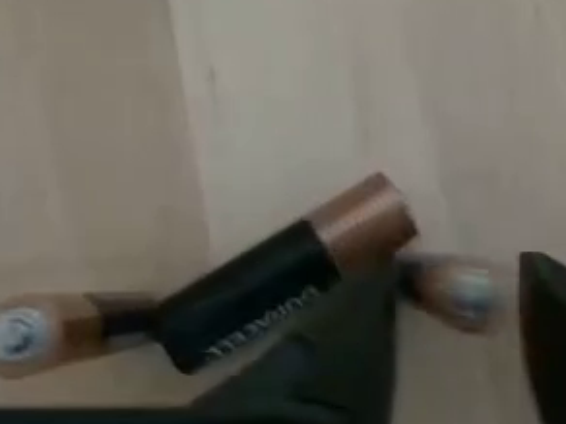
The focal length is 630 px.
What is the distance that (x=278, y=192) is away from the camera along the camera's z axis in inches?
4.65

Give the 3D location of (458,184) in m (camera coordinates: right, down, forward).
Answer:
(0.033, -0.005, 0.114)

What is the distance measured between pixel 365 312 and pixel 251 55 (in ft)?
0.204

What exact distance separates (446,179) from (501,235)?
15mm

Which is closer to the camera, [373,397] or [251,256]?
[373,397]

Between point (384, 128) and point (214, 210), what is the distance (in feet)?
0.115

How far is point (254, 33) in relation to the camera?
0.403ft

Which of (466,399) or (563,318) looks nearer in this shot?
(563,318)

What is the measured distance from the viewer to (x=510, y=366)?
0.355 ft

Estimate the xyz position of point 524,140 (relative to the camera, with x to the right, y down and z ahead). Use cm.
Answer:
(4.6, -1.4, 11.3)

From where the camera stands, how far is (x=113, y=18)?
0.127 metres

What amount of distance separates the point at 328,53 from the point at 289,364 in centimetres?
7.1

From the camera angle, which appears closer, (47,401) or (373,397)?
(373,397)

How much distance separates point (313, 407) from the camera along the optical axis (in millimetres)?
59

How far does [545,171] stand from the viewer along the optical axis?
112 millimetres

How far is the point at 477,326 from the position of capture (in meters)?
0.106

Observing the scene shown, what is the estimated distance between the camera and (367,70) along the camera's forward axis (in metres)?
0.119

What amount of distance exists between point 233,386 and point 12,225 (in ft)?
0.244

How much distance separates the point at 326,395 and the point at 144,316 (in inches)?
2.13

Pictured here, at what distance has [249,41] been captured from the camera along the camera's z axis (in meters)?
0.123

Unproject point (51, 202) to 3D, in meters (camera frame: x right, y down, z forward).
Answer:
(-0.041, -0.002, 0.123)
